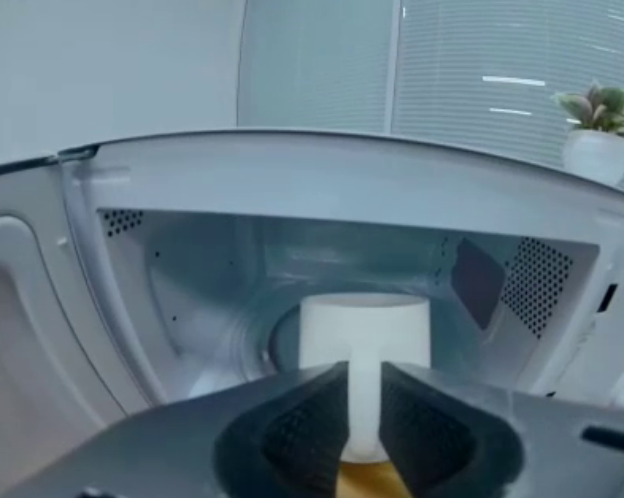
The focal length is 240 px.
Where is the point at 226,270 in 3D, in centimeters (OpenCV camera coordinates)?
(-11.5, 2.9, 32.3)

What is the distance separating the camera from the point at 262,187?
0.307 feet

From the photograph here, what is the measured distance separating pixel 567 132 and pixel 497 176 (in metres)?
0.839

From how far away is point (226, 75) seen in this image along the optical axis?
1456 mm

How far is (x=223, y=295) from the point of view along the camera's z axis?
30.6 cm

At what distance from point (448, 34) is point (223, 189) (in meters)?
1.023

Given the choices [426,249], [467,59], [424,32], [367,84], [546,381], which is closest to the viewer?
[546,381]

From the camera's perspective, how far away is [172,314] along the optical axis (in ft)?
0.663

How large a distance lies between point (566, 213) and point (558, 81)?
0.860m

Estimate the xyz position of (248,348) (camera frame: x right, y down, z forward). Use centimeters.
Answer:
(-7.3, 10.9, 25.9)

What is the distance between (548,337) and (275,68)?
159.6cm

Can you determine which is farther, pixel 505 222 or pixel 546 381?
pixel 546 381

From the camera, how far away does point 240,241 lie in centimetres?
35.5

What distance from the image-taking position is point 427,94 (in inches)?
28.01

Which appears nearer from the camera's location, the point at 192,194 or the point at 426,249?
the point at 192,194

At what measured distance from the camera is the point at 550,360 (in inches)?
4.08

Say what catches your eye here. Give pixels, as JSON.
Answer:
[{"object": "cup", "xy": [362, 330]}]

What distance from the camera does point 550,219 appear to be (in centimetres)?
7.5
